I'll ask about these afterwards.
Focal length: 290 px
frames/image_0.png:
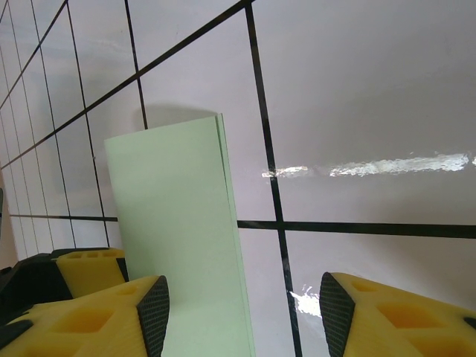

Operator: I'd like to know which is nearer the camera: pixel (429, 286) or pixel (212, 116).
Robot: pixel (429, 286)
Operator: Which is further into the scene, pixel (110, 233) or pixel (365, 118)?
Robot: pixel (110, 233)
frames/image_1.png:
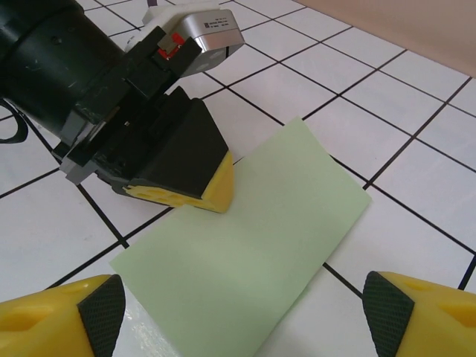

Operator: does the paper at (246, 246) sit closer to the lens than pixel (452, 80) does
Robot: yes
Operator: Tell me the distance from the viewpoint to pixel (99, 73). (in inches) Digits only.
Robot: 5.2
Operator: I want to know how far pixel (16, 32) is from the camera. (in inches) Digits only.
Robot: 4.6
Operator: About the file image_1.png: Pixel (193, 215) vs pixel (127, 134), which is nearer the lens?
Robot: pixel (127, 134)
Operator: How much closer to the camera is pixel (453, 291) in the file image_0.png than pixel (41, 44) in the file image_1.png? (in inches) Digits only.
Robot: 1.3
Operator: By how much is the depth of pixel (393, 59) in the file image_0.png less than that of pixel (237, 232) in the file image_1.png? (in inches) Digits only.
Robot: 4.2
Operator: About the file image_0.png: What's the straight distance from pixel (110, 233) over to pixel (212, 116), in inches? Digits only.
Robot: 6.8
